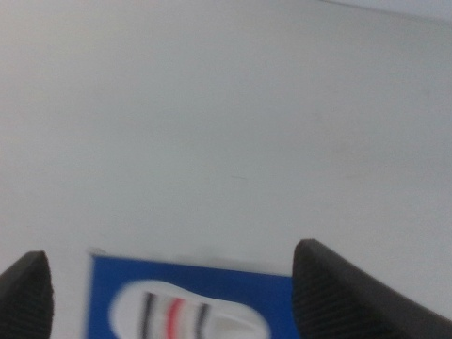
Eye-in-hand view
Input: How far should you strafe to line up with the shoe at <183, 315>?
Output: right by 1.4 cm
Input: How far should I advance the hand so its fingertips are level with the shoe at <183, 315>?
Output: roughly 21.0 cm
